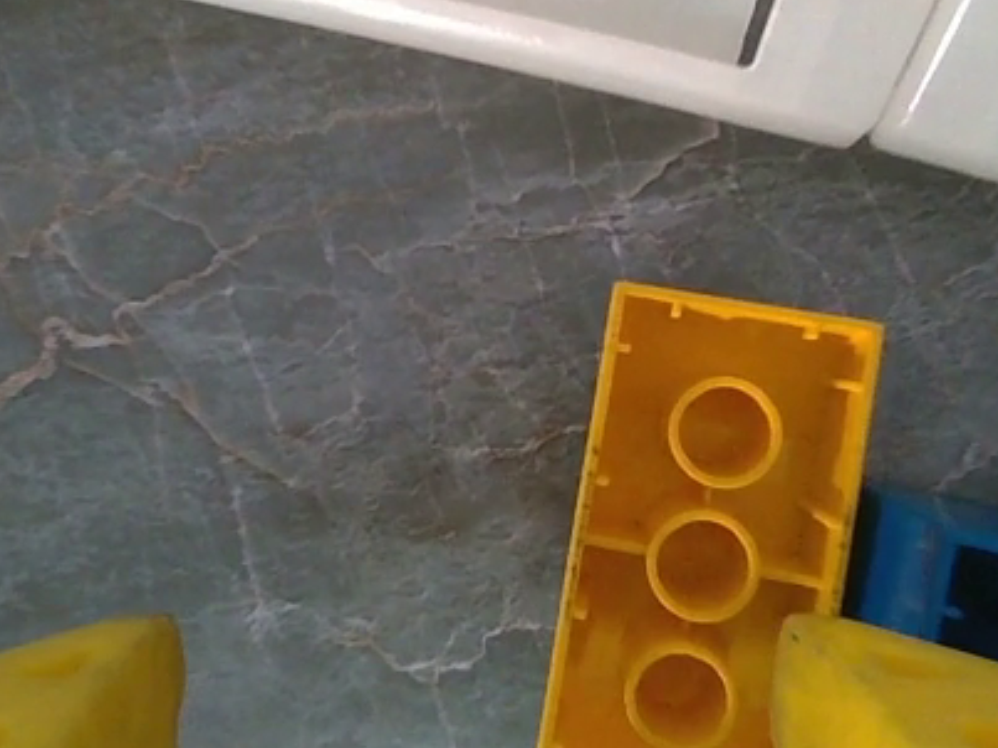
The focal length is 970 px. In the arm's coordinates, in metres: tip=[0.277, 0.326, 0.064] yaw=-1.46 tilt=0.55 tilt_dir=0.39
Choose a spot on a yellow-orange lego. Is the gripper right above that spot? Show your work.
Yellow-orange lego: at (721, 479)
Spot straight below the gripper: (532, 566)
Error right in the picture ≈ 0.025 m
Error up in the picture ≈ 0.015 m
Picture right, in the arm's axes = (cos(yaw), sin(yaw)) = (cos(-1.46), sin(-1.46)) = (0.111, -0.994)
Picture up, in the arm's axes = (-sin(yaw), cos(yaw)) = (0.994, 0.111)
Move = error right · picture right + error up · picture up = 0.025 · (0.111, -0.994) + 0.015 · (0.994, 0.111) = (0.018, -0.023) m
Target = tip + move = (0.277, 0.326) + (0.018, -0.023) = (0.295, 0.303) m
Distance to move = √(0.018² + (-0.023)²) = 0.029 m
Lined up (within 0.02 m)? 0.029 ≥ 0.02, so no
